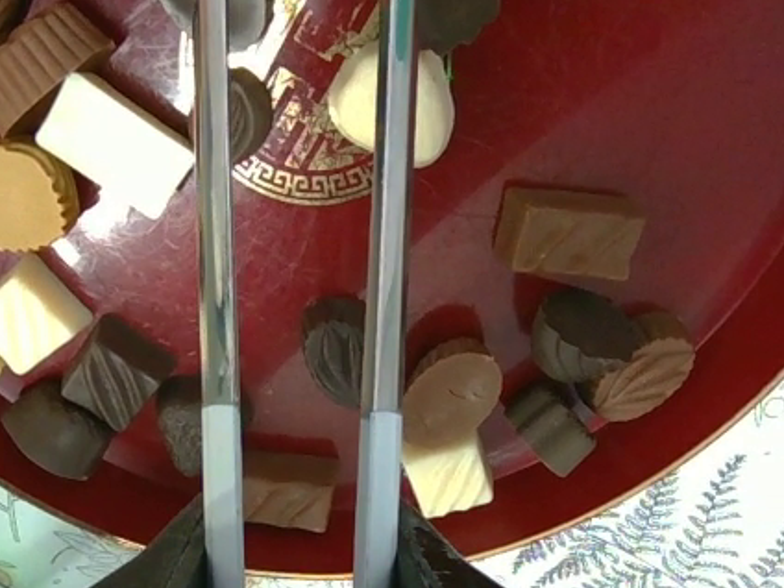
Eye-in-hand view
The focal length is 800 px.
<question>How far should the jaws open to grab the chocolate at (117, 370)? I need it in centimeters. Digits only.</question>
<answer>2.3</answer>
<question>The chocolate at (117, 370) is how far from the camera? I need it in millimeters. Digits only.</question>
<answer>235</answer>
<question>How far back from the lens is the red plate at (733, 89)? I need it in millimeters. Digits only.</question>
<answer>207</answer>
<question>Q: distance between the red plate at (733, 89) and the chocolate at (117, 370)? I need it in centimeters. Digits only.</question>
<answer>18.4</answer>
